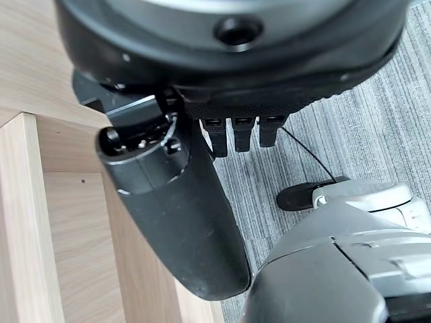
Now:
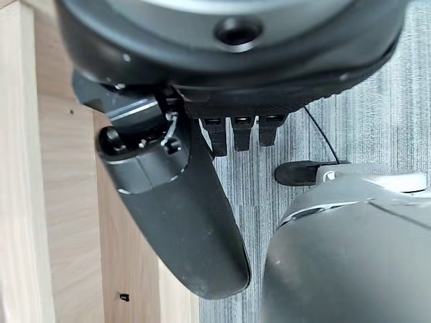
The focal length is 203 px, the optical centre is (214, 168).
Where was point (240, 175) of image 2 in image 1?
[244, 209]
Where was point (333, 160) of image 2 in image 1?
[330, 178]
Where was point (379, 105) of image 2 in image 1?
[359, 118]
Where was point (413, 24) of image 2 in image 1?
hidden
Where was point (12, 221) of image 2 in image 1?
[30, 299]
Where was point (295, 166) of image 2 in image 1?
[295, 190]
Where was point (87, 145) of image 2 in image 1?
[98, 207]
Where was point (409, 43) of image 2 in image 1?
hidden
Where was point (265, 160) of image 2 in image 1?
[265, 190]
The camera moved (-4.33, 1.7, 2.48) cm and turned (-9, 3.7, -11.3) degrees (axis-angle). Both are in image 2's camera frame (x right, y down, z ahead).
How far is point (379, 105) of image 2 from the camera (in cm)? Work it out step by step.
Match in image 1: (359, 118)
Lens distortion: small
Corrected for the turn = (359, 118) rotated by (9, -3.7, 11.3) degrees = (355, 115)
Parallax in x = 355 − 379 = -24 px
Pixels from centre = 355 − 214 = 141 px
Depth = (focal length × move right − pixels from centre × move ahead) ÷ parallax = (203 × (-4.33) − 141 × 2.48) ÷ (-24) = (-878.99 − 349.68) ÷ (-24) = -1228.67 ÷ (-24) = 51.2 cm
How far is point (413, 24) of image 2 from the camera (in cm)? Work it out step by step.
Match in image 1: hidden, so can't triangulate
Depth by eye ≈ 47.0 cm
